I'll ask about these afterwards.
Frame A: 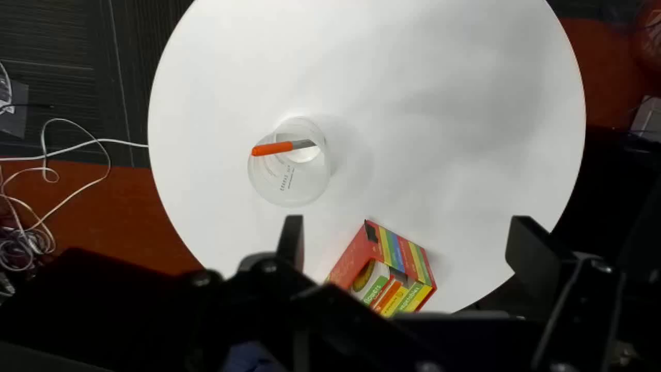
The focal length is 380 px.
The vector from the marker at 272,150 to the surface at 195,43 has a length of 0.184 metres.
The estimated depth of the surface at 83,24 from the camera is 1.123 metres.
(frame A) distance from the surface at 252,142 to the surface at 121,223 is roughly 1.188 metres
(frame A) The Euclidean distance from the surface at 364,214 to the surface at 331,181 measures 0.073 metres.
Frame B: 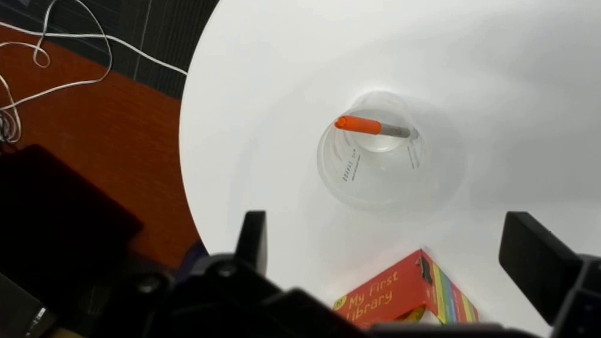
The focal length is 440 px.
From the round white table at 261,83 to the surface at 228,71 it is 0.039 metres.
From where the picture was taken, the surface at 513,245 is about 0.151 metres away.
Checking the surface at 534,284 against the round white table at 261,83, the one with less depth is the surface at 534,284.
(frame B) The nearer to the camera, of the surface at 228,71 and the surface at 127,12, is the surface at 228,71.
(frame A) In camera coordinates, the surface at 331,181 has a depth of 0.545 metres.
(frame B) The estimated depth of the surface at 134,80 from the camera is 1.321 metres.
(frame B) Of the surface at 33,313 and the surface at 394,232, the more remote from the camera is the surface at 33,313.
